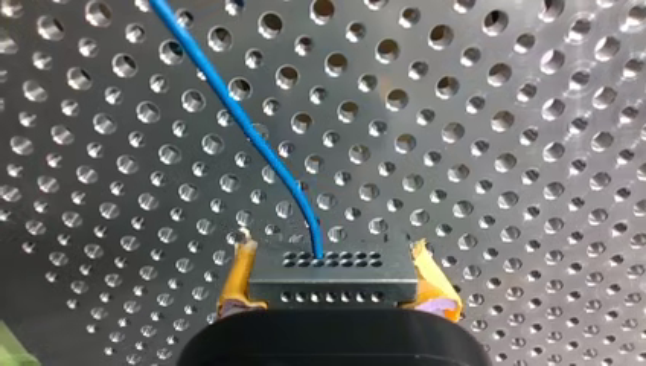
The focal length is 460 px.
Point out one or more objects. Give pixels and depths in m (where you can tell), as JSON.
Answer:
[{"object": "blue cable", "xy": [252, 130]}, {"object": "dark connector block", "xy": [334, 269], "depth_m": 0.114}]

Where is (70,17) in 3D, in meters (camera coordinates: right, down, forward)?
(-0.094, -0.066, 0.170)

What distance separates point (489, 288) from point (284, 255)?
158mm

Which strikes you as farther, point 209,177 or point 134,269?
point 134,269

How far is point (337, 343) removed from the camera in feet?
0.25

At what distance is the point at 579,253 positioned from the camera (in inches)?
8.97

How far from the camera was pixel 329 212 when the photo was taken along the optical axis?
0.22 metres

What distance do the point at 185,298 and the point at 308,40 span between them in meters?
0.15

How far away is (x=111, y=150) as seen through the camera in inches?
7.84

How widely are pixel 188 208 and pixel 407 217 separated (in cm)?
10.3

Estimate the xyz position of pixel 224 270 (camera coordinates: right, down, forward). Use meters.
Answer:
(-0.052, 0.038, 0.236)

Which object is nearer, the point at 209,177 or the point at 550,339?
the point at 209,177

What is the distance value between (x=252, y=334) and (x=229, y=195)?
0.453ft

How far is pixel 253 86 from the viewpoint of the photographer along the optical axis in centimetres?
18.3

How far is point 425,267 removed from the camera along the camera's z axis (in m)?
0.12

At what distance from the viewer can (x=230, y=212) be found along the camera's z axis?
21.7 centimetres

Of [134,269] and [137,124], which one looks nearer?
[137,124]

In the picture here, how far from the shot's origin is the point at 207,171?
206mm
